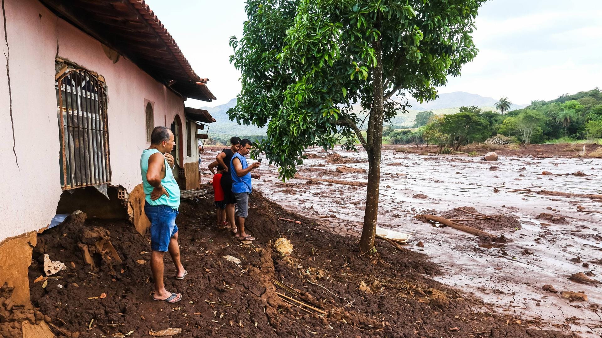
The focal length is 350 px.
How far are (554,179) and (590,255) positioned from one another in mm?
13654

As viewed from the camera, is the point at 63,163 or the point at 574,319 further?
the point at 574,319

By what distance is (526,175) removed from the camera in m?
21.1

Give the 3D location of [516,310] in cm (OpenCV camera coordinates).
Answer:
(323, 212, 526)

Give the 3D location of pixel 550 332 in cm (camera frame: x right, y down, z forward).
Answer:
(324, 213, 457)

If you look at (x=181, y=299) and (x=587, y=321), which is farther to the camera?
(x=587, y=321)

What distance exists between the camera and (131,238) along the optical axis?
4.86m

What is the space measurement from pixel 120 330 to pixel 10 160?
176 centimetres

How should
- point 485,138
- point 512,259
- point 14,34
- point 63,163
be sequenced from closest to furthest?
point 14,34 < point 63,163 < point 512,259 < point 485,138

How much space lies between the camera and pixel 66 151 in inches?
160

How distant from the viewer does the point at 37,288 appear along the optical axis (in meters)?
3.27

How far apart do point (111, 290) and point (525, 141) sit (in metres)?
55.4

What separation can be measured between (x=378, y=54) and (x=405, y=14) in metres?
0.98

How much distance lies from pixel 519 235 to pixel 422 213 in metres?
2.97

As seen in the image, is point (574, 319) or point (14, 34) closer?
point (14, 34)

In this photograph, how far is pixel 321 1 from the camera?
16.3 ft

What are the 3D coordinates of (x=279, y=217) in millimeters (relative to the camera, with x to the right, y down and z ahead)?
(-534, 1221, 8750)

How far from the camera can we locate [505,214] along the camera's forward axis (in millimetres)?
11055

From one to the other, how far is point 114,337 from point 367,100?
5.77 meters

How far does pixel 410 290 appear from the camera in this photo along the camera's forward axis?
220 inches

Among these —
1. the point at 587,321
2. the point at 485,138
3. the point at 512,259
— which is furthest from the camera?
the point at 485,138

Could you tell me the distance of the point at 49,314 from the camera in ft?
10.1

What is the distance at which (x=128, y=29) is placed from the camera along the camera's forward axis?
184 inches
